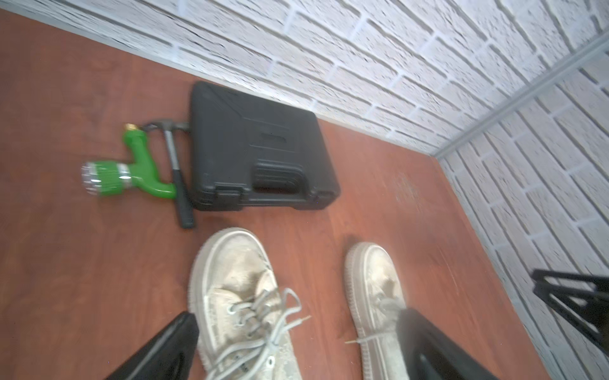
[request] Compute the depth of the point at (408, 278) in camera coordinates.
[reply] Looks like 441 millimetres.
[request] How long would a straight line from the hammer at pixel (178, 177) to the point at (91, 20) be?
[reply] That's roughly 346 millimetres.
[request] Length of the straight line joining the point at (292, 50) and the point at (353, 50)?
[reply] Estimated: 139 millimetres.
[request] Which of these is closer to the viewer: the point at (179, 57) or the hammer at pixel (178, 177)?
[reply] Pretty sure it's the hammer at pixel (178, 177).
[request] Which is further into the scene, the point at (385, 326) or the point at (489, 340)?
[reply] The more distant is the point at (489, 340).
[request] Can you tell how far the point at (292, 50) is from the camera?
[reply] 469 millimetres or so.
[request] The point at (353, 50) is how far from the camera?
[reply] The depth is 485 millimetres.
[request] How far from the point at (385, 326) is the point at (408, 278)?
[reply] Around 183 millimetres, point to point.
